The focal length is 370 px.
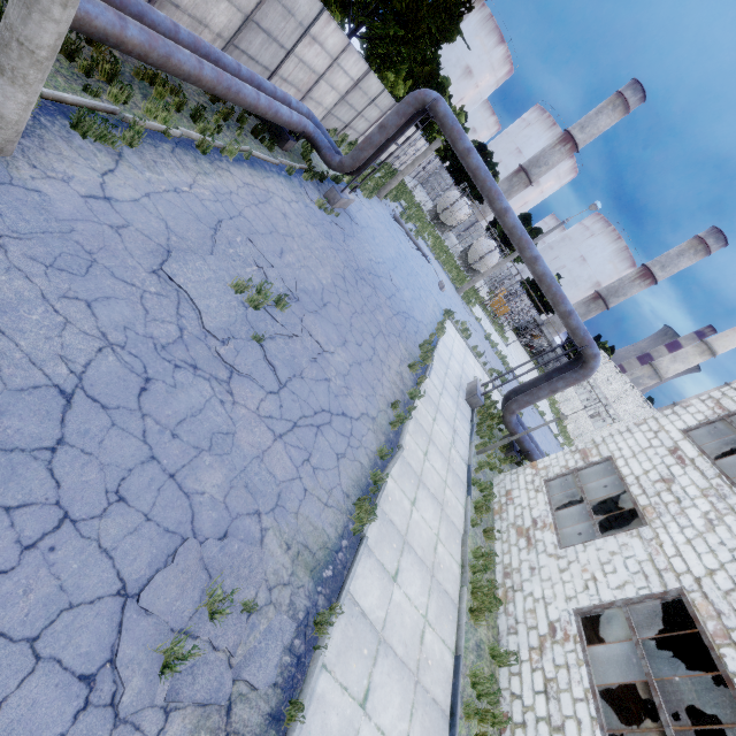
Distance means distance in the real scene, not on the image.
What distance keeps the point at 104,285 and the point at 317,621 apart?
5453 mm

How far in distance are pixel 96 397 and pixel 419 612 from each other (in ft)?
21.1

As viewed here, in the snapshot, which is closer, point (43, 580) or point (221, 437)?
point (43, 580)

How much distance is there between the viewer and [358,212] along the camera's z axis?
58.0 feet

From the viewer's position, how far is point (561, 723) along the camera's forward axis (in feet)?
21.4

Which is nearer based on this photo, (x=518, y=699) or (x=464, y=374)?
(x=518, y=699)

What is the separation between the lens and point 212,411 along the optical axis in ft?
17.9

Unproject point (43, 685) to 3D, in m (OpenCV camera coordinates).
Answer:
(-2.58, 2.52, 2.92)

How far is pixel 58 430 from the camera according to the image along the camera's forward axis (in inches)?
151

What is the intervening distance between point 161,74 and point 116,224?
5.49 meters

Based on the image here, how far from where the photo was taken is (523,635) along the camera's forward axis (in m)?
8.21

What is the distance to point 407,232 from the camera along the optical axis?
2422cm

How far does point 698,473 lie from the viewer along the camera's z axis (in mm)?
8891

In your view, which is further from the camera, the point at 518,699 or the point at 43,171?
the point at 518,699

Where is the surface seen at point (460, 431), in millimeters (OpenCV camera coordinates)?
(3412, 2352, 13562)

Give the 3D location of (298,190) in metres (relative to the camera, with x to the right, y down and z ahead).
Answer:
(-2.43, -6.20, 12.84)

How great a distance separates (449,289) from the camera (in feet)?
88.5

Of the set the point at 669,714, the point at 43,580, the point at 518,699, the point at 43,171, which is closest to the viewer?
the point at 43,580

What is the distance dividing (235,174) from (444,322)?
12.5 meters

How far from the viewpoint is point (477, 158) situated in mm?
12789

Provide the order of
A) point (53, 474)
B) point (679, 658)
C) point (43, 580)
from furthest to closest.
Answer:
point (679, 658), point (53, 474), point (43, 580)

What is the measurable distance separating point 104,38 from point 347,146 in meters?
18.4

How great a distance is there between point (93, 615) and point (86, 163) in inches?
254
